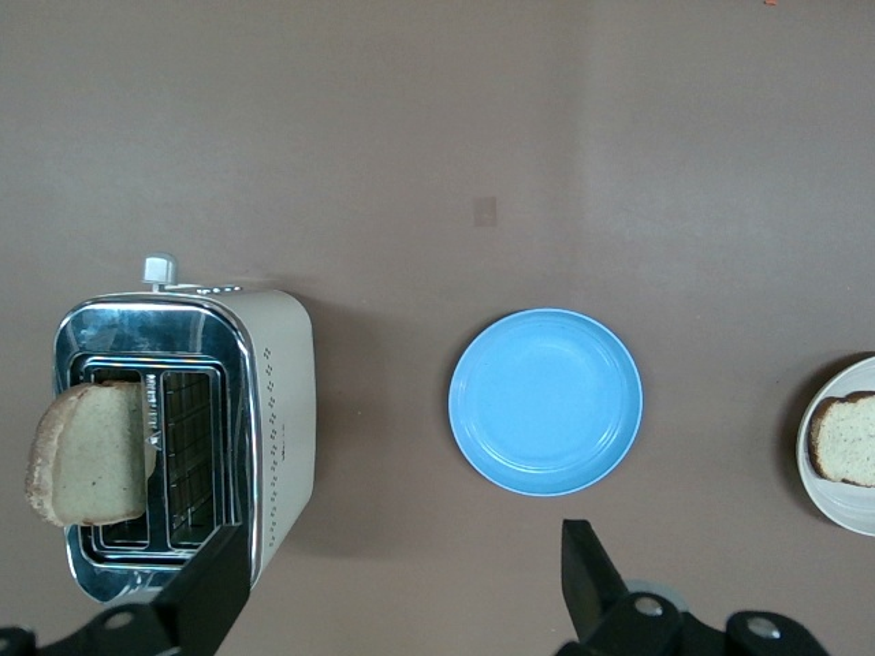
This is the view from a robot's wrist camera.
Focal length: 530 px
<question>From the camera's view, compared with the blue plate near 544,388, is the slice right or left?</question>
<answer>Right</answer>
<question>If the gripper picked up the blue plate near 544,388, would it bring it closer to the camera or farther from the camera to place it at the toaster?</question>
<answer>Closer</answer>
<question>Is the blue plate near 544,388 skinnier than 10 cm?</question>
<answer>No</answer>
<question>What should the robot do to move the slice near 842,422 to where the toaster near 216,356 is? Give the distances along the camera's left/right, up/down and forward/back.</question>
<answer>57.8 cm to the left, 7.6 cm up, 16.4 cm back</answer>
